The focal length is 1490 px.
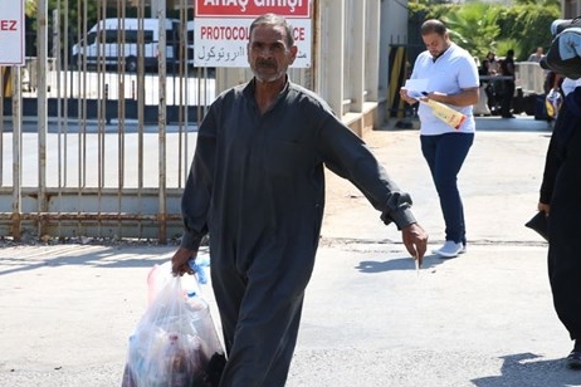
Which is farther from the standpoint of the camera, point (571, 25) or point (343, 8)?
point (343, 8)

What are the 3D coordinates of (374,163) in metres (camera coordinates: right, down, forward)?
(0.33, -0.12, 5.88)

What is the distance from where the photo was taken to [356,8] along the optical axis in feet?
80.8

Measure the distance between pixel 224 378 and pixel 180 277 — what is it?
0.48 meters

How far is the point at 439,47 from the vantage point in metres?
11.8

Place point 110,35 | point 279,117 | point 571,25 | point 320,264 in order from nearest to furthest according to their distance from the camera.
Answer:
1. point 279,117
2. point 571,25
3. point 320,264
4. point 110,35

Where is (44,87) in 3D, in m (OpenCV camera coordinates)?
(-1.91, -0.82, 11.58)

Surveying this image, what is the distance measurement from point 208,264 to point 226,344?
23.1 inches

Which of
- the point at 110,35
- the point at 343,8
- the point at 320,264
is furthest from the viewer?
the point at 110,35

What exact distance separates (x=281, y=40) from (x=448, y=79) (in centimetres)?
611

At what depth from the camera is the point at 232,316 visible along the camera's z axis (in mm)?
5886

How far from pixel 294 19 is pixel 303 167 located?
21.0 feet

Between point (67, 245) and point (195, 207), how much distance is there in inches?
251

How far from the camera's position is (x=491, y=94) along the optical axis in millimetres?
33747

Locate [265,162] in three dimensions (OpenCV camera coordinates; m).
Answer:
(-0.09, -0.12, 5.71)

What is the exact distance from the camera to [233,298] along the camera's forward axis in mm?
5862

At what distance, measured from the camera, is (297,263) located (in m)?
5.72

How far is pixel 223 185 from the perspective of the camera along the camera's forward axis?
5.79 meters

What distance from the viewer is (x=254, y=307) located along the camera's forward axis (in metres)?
5.66

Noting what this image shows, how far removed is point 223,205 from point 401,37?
2955cm

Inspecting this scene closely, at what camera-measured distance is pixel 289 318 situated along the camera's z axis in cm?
575

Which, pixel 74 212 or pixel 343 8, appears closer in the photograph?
pixel 74 212
